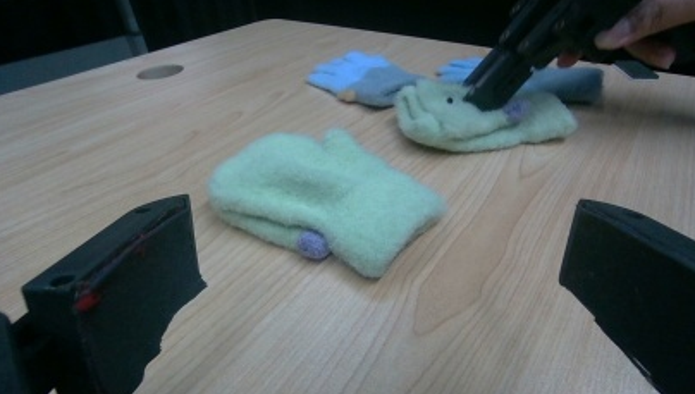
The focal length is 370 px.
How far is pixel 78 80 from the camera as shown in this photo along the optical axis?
40.9cm

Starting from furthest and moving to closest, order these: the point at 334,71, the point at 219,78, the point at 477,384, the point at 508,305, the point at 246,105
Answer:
the point at 219,78, the point at 334,71, the point at 246,105, the point at 508,305, the point at 477,384

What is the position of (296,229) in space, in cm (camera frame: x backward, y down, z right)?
(-18.0, 1.6, -2.4)

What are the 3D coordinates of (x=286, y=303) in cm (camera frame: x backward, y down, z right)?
(-15.7, 4.5, -2.6)

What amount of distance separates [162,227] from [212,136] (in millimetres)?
220

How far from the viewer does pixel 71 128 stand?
0.308 m

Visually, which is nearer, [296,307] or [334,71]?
[296,307]

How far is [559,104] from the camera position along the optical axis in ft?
0.848

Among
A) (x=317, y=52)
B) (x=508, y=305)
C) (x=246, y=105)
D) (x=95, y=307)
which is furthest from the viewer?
(x=317, y=52)

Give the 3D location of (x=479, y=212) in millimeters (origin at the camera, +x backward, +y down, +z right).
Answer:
(-200, 8, 70)

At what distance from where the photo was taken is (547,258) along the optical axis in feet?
0.562

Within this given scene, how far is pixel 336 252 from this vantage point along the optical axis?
0.549ft

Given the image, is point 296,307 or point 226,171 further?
point 226,171

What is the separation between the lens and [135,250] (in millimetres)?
70

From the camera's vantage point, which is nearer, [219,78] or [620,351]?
[620,351]

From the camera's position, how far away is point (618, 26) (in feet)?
0.692

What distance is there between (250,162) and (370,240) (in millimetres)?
81

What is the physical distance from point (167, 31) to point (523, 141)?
1795 mm

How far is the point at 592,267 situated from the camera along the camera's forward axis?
79mm

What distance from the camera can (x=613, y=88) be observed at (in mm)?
325

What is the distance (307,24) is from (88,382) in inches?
22.59

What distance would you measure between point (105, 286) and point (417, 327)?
0.371 feet

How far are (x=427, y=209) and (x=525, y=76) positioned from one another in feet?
0.414
